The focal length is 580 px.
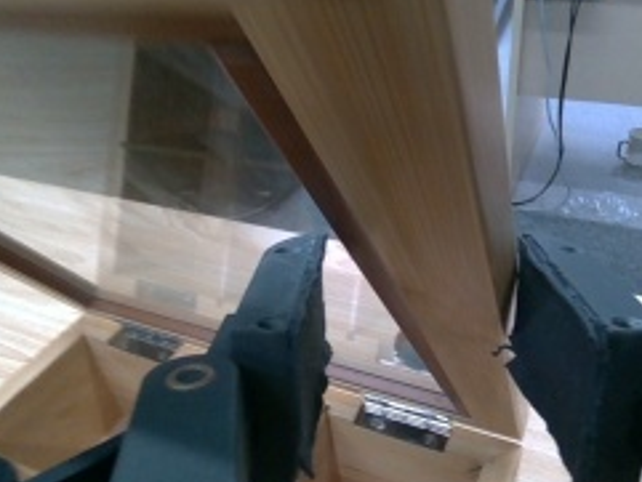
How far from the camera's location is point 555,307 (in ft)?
0.273

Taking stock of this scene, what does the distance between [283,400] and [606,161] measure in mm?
1964

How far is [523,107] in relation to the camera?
5.084 feet

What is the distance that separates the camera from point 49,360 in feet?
0.941

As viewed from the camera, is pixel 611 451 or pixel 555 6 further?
pixel 555 6

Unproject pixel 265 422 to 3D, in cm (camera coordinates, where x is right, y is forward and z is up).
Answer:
(-0.7, 8.0, -2.5)

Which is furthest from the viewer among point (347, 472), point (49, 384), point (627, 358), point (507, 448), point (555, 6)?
point (555, 6)

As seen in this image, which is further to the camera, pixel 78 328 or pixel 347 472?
pixel 78 328

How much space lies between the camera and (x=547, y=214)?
5.249ft

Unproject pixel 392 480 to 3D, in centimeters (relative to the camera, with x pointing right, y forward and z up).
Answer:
(3.2, 24.8, -10.4)

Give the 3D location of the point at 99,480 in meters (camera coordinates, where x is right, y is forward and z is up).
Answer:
(-0.025, 0.069, -0.028)

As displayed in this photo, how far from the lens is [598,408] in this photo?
74 mm

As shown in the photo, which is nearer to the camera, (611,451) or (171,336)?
(611,451)

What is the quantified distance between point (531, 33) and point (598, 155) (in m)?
0.632

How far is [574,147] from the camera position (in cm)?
187.0

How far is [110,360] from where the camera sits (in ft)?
0.986

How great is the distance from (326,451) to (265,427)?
6.95 inches

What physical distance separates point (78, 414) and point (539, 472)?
0.236 metres

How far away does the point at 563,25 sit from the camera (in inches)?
52.42

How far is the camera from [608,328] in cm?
7.0

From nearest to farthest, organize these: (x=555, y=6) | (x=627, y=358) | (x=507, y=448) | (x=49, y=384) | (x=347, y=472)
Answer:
(x=627, y=358), (x=507, y=448), (x=347, y=472), (x=49, y=384), (x=555, y=6)

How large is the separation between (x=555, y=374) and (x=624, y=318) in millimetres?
16

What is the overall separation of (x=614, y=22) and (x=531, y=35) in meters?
0.188
